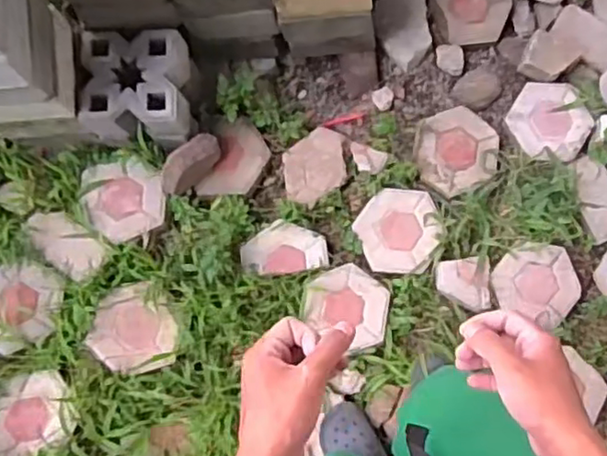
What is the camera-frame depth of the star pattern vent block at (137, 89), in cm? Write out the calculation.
Opposite edges: (166, 29), (167, 148)
Actual span across the line of sight ≈ 25.6 cm
Span in pixels = √((167 − 166)² + (148 − 29)²) = 119 px
Focal length ≈ 640 px
Depth = focal length × actual span ÷ span in pixels = 640 × 25.6 ÷ 119 = 137.7 cm
